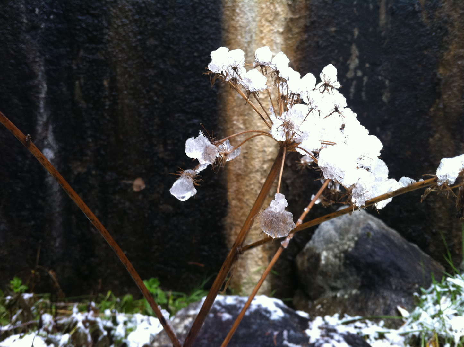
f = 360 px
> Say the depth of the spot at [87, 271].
Approx. 949 millimeters.
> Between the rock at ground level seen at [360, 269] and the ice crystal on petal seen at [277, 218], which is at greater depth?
The rock at ground level.
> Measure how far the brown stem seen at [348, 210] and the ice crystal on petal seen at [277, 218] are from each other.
Approx. 60 millimeters.
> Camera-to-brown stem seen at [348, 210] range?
Approx. 291 millimeters.
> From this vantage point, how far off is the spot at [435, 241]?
Approx. 935 millimeters.
